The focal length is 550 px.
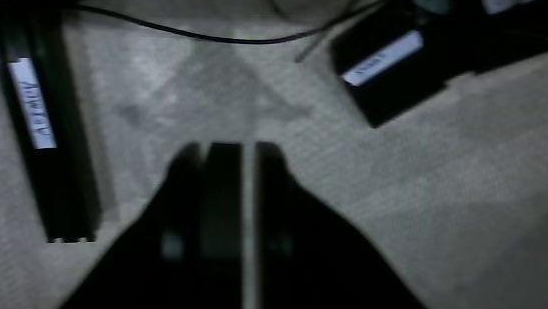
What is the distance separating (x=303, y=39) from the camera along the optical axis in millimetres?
570

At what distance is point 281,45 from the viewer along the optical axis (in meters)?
0.572

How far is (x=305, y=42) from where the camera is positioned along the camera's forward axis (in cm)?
57.3

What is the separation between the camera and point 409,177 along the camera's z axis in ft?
2.152

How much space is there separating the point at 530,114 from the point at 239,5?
34.8 cm

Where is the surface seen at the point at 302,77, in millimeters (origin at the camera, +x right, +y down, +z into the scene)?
(30, -80, 589)

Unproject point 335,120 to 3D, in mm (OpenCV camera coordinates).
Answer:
(68, -36, 615)

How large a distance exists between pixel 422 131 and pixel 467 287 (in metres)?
0.262

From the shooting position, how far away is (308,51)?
57.6 cm

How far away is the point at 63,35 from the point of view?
54.4 cm

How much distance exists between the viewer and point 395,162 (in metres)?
0.646

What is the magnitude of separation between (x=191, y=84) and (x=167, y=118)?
4.7 cm

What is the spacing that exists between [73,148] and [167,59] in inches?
5.13

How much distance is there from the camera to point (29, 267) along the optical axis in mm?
687

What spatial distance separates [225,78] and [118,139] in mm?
136

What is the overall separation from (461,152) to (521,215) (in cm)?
13.5

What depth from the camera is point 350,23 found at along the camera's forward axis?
570 millimetres

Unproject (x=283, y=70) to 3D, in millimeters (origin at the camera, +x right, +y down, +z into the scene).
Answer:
(10, -86, 584)
